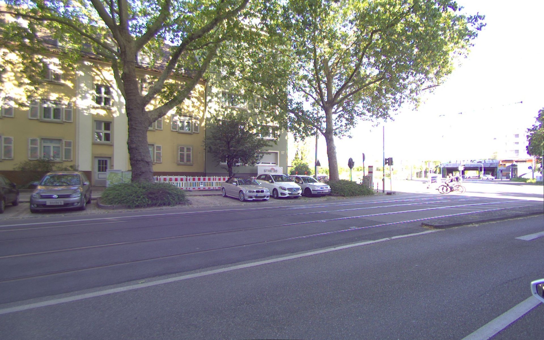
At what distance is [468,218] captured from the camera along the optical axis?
8.44 metres

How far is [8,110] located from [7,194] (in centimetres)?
1270

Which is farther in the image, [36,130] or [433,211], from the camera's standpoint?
[36,130]

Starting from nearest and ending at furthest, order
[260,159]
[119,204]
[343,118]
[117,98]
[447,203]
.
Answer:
[119,204], [447,203], [117,98], [343,118], [260,159]

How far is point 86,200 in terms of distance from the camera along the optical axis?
45.8 feet

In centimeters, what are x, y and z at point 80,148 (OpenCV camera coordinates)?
(-1549, -183, 2234)

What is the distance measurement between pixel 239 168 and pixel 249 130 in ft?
13.5

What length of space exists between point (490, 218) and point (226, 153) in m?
18.8

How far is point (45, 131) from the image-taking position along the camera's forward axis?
69.8 ft

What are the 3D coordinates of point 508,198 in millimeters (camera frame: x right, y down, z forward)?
(13993, 1494, 16662)

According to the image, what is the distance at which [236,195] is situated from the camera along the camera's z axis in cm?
1658

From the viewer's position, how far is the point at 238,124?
89.5 ft

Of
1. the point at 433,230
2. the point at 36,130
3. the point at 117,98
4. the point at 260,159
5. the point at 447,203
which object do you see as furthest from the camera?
the point at 260,159

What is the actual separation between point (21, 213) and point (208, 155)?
712 inches

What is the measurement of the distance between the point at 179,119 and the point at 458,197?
77.4ft

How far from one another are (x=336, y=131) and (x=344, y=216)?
18670 millimetres

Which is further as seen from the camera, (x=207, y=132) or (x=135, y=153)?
(x=207, y=132)

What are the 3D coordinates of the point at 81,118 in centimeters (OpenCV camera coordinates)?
(-1543, -417, 2235)

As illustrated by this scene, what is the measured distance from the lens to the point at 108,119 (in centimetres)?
2349

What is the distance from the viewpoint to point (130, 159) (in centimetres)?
1408

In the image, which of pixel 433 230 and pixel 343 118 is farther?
pixel 343 118

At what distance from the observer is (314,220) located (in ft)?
27.5

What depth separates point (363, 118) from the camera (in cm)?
3071
